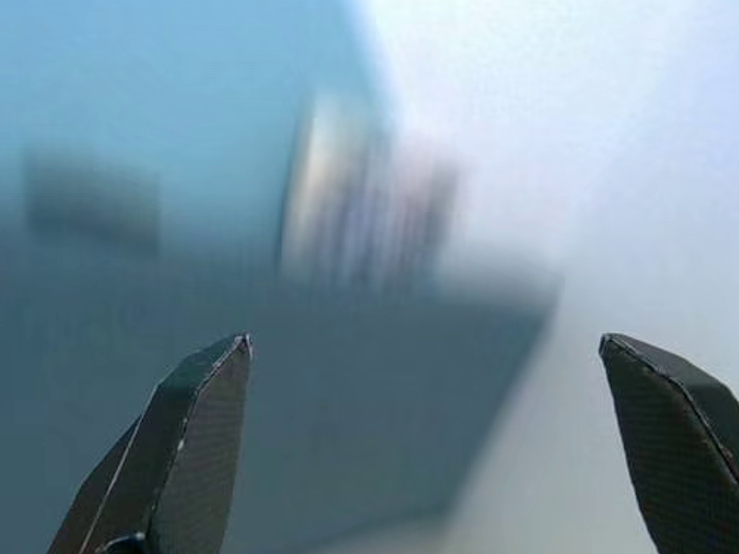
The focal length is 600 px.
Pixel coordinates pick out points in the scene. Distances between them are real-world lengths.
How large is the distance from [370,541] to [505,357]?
13.11 inches

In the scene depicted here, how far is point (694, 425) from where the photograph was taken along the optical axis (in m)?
0.083

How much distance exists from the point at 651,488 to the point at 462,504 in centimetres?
89.9

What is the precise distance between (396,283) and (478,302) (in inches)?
5.60

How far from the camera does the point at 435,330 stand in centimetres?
83.0

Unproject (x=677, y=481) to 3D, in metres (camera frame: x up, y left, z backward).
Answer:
(-0.030, -0.045, -0.087)

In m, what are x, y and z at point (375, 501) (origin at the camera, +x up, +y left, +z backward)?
(-0.316, -0.009, -0.839)

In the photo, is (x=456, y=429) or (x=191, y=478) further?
(x=456, y=429)

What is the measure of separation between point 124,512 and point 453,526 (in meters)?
0.950

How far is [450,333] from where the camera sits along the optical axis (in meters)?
0.842

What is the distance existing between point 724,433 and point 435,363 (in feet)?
2.527

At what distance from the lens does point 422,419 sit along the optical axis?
0.841m

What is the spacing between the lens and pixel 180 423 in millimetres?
81

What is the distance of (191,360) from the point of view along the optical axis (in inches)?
3.98

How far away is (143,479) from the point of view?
0.075 meters

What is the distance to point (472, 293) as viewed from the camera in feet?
2.757

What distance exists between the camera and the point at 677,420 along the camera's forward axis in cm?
8.6

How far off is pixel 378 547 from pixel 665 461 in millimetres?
862

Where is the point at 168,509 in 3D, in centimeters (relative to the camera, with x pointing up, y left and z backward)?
(-2.9, 2.5, -7.4)
